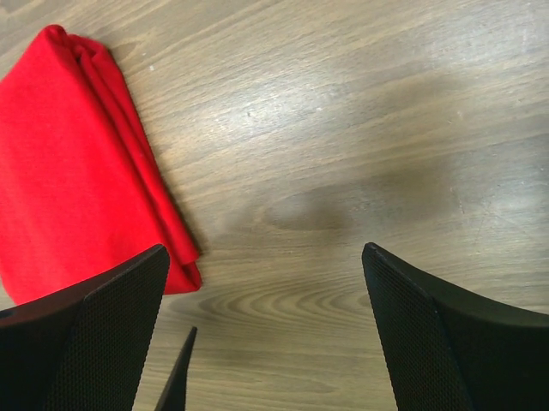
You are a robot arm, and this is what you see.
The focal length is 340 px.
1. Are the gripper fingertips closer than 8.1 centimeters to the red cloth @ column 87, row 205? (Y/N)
N
